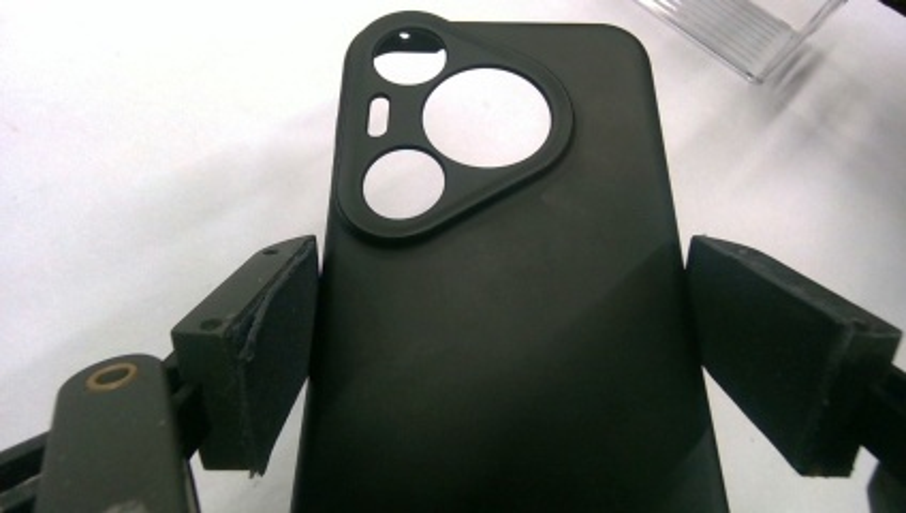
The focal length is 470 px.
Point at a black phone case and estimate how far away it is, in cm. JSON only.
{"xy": [507, 385], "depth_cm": 8.3}
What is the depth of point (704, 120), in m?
0.268
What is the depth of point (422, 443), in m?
0.081
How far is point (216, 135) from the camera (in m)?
0.191
